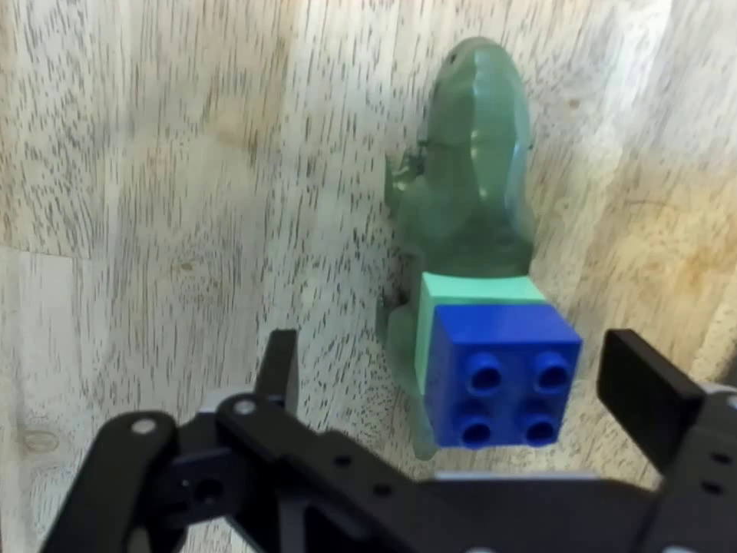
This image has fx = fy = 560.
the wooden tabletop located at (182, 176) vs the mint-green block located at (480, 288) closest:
the mint-green block
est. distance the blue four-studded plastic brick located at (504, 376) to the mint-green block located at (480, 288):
3.4 centimeters
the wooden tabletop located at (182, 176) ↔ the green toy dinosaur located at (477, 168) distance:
10.7 centimeters
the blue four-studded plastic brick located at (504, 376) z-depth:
13.3 centimeters
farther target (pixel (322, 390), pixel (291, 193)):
pixel (322, 390)
